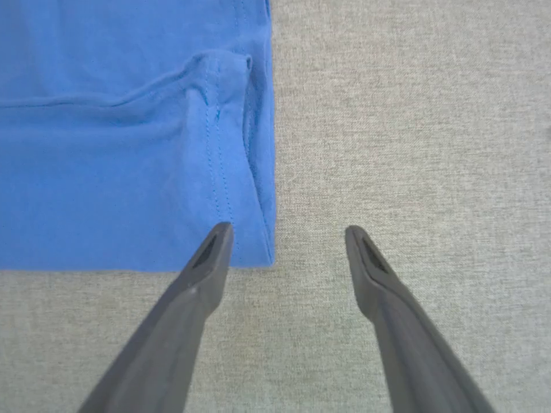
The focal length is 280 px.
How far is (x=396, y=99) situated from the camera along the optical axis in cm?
14.3

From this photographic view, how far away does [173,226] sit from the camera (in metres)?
0.139

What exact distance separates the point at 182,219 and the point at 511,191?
6.35 inches

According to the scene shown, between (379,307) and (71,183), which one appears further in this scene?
(71,183)

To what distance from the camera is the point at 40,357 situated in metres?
0.145

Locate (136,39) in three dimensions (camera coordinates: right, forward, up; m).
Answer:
(-0.076, 0.154, 0.092)

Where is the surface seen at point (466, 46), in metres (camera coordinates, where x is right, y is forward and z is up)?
(0.102, 0.146, 0.085)

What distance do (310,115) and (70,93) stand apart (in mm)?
127

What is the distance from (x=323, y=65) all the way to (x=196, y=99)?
6.8 cm

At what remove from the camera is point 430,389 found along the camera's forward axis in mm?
53

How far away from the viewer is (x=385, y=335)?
0.230 ft

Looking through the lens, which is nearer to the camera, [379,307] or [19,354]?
[379,307]

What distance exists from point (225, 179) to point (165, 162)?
0.036 metres

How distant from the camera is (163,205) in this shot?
142mm

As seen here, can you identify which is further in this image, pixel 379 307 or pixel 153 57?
pixel 153 57

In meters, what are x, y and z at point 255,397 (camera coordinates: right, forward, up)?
(-0.009, 0.137, -0.093)

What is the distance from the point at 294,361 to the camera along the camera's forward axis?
137 millimetres

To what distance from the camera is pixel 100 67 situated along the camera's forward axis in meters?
0.152

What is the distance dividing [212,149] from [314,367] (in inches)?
4.54

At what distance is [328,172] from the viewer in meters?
0.140

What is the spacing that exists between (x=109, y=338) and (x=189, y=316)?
0.100 meters
